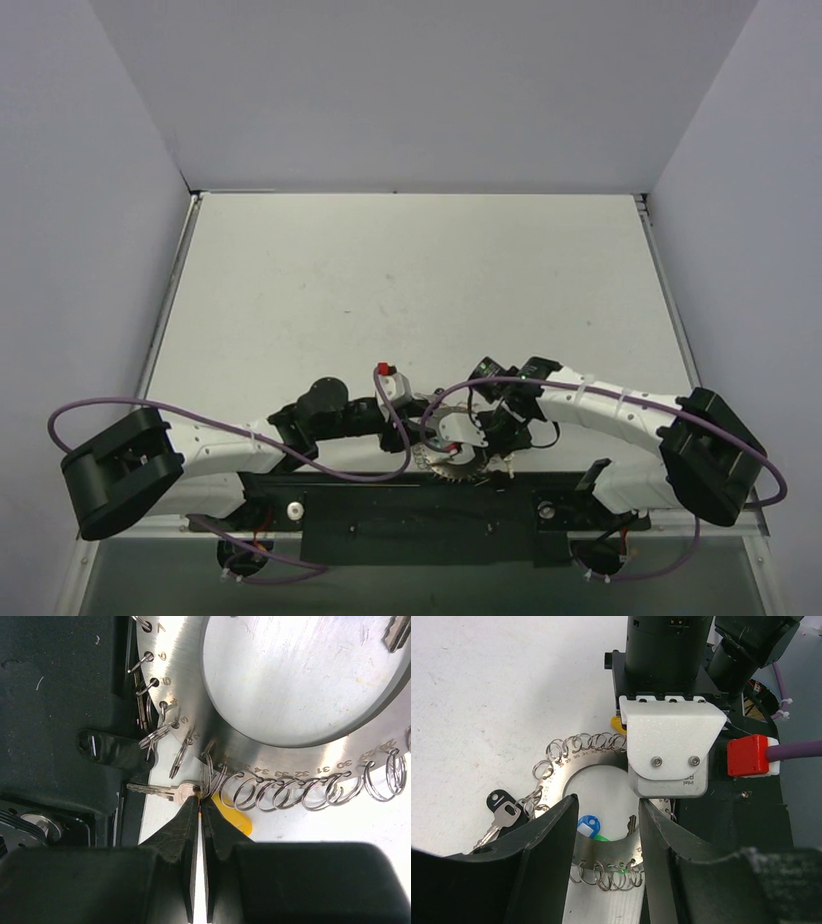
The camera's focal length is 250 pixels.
> Is pixel (x=733, y=719) located more distant from the camera compared to the black-headed key at (x=498, y=802)? Answer in JSON.
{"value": true}
> Depth reading at pixel (x=619, y=871)? [millimetres] A rough figure will do. Answer in JSON.
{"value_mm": 233}
> How long would a straight line from the blue key at (x=588, y=825) to the black-headed key at (x=498, y=802) be? [millimetres] A rough figure will do. Answer in JSON.
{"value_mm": 90}
> Distance between pixel (x=694, y=654) and pixel (x=647, y=715) please
[millimetres] A rough figure will do. Answer in JSON.
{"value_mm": 69}
> Need the camera-distance difference: pixel (x=694, y=654) minus pixel (x=647, y=715). [millimetres] A rough figure will do. Answer in JSON.
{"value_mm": 34}
> Please identify which of pixel (x=683, y=674) and the blue key at (x=588, y=825) is nearest the camera. Answer in JSON.
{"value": "pixel (x=683, y=674)"}
> Please report the distance between the lens and pixel (x=691, y=768). [millimetres] A rough figure will do. Answer in JSON.
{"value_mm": 131}
